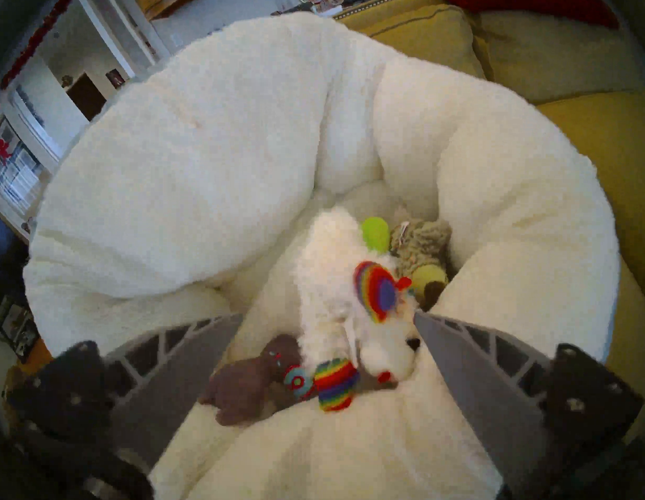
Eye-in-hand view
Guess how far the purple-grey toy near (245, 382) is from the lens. About 0.198 m.
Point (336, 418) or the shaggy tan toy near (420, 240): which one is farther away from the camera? The shaggy tan toy near (420, 240).
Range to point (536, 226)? About 0.132 m.
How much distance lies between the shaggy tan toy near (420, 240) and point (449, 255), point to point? About 0.028 m.
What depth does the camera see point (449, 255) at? About 0.213 m.
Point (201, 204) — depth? About 0.211 m.
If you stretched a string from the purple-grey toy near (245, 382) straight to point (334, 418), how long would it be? About 0.091 m.
